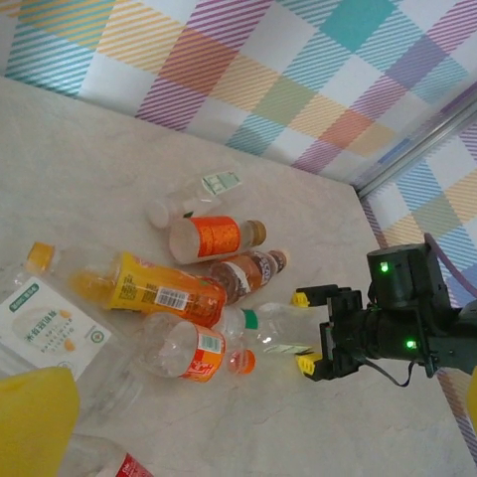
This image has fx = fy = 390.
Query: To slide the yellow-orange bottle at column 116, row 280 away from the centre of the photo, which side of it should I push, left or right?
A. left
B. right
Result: B
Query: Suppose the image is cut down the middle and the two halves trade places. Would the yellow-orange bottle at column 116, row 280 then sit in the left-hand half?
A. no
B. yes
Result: A
